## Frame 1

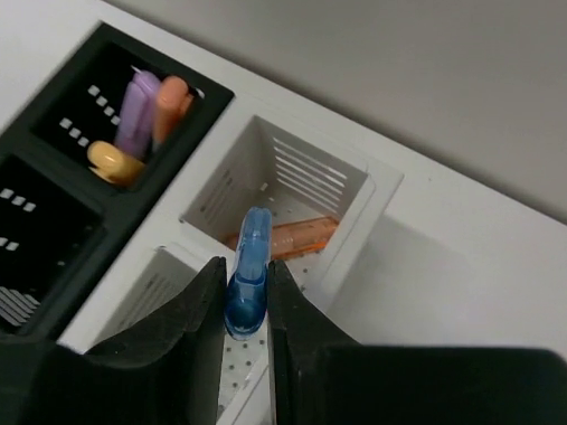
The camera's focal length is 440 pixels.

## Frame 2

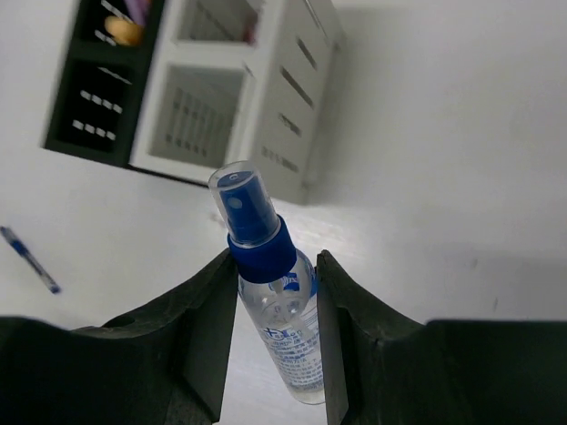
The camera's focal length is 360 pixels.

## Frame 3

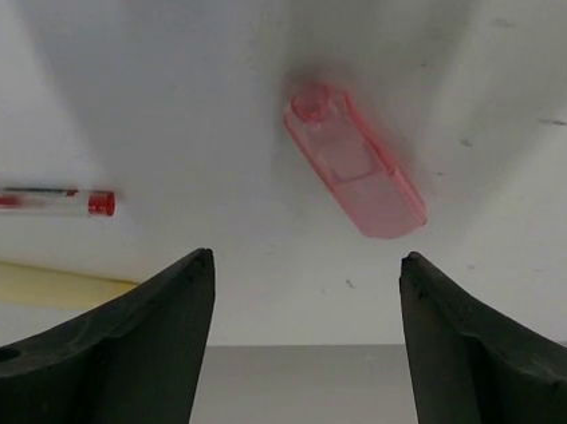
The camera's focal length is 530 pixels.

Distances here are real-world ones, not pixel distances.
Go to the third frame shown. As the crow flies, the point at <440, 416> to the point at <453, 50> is 92 millimeters.
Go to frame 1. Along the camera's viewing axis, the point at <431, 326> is 341 millimeters out.
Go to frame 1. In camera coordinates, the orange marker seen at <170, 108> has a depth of 249 millimeters.
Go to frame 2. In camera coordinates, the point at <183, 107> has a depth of 310 millimeters.
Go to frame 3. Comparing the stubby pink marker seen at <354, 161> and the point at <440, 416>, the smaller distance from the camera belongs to the point at <440, 416>.
